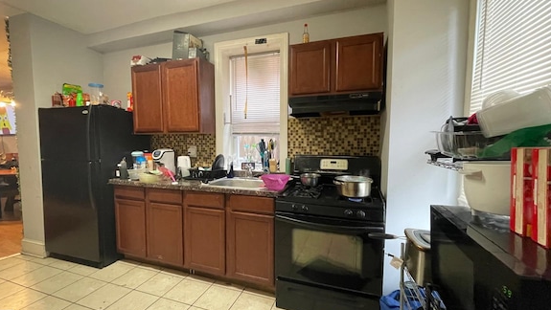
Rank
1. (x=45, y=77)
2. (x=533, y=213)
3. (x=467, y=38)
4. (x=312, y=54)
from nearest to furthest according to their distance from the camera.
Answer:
1. (x=533, y=213)
2. (x=467, y=38)
3. (x=312, y=54)
4. (x=45, y=77)

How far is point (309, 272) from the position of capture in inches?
70.7

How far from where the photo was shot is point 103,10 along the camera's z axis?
2.36 metres

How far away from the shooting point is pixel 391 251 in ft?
5.74

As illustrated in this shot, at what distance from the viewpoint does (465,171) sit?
85 cm

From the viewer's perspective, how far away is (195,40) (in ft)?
8.53

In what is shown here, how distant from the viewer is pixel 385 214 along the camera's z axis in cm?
168

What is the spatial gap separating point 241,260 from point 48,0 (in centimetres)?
305

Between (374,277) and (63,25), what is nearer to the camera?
(374,277)

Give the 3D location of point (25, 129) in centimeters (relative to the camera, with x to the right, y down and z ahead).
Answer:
(-283, -29, 255)

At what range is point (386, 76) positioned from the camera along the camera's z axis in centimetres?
189

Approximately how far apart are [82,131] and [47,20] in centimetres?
143

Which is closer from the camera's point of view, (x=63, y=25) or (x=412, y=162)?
(x=412, y=162)

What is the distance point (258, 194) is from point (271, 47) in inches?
63.1

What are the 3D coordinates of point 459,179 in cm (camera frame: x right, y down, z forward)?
(118, 16, 159)

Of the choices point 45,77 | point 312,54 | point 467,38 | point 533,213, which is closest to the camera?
point 533,213

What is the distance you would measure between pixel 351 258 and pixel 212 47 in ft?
8.36

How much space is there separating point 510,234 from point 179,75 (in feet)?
8.79

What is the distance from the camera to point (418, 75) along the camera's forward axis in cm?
162

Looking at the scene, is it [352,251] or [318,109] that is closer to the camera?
[352,251]

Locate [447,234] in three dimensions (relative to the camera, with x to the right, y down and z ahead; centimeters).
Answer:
(62, 29, 89)

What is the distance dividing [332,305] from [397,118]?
1.42 m

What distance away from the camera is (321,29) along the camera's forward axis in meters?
2.34
